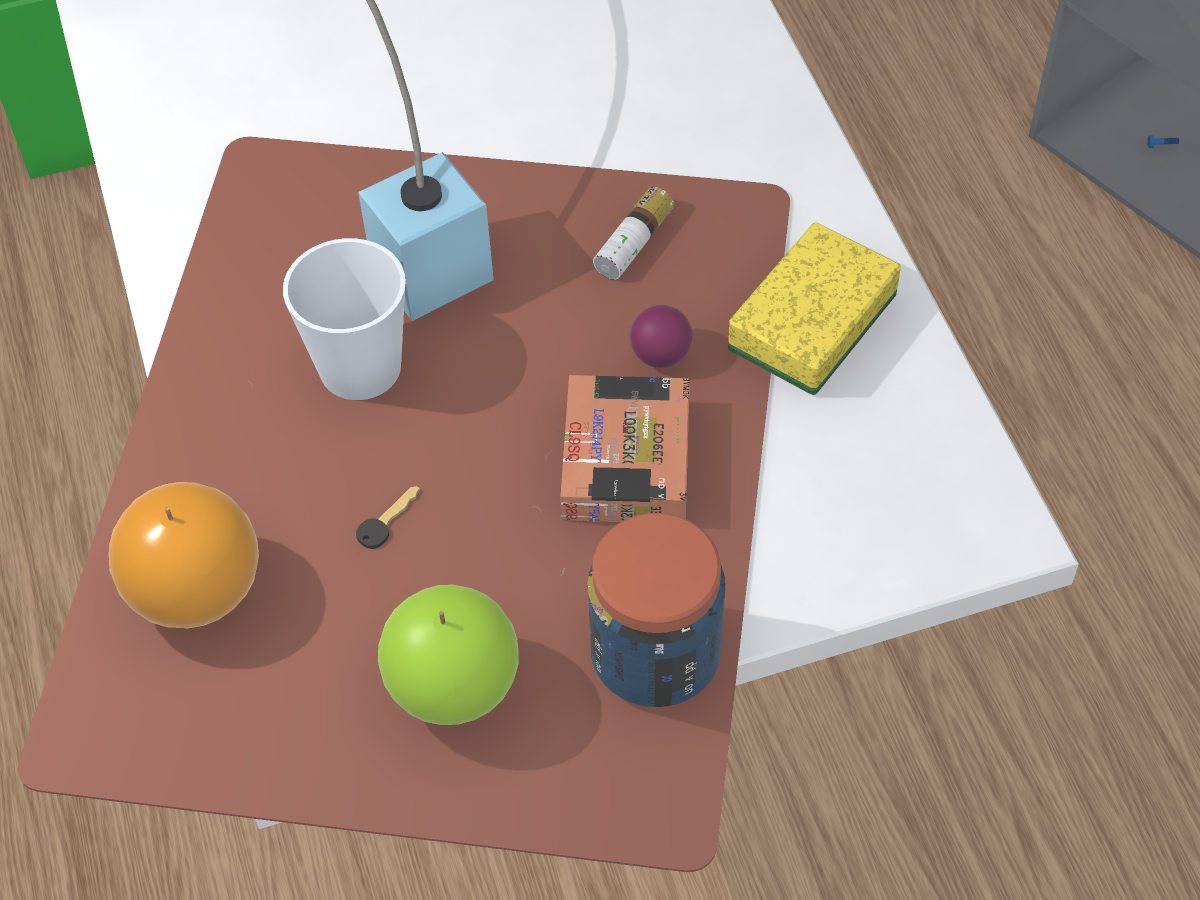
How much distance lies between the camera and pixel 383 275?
1221mm

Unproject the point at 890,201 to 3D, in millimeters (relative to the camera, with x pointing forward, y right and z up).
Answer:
(2427, 357, 305)

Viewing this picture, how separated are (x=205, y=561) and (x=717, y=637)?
0.29m

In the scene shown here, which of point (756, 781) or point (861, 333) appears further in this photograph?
point (756, 781)

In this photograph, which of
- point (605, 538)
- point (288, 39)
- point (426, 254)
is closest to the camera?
point (605, 538)

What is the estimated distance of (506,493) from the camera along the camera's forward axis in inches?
47.32

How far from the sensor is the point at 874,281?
1.25 meters

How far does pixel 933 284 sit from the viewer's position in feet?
7.71

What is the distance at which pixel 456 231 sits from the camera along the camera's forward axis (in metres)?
1.24

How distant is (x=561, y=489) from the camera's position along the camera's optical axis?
46.09 inches

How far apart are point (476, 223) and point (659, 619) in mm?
328

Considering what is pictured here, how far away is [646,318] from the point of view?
4.033 feet

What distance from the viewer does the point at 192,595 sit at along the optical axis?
1101 mm

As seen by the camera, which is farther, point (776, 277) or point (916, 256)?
point (916, 256)

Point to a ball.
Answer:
[661, 336]

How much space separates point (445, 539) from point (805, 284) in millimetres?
282

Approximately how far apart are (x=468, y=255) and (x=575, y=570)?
227 mm

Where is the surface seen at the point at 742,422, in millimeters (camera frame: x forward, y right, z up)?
(1229, 89, 17)

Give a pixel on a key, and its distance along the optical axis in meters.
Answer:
[380, 525], 1.186 meters
